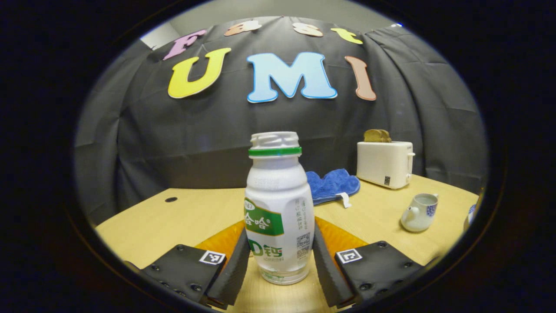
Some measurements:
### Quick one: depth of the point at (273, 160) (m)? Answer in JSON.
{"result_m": 0.093}

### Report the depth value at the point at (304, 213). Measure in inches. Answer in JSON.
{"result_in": 3.6}

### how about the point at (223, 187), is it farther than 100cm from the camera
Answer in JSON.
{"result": false}

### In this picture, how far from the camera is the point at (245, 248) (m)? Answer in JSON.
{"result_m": 0.090}

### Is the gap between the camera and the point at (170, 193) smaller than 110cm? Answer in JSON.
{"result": true}

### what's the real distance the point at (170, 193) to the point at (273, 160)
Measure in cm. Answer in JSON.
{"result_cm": 67.5}

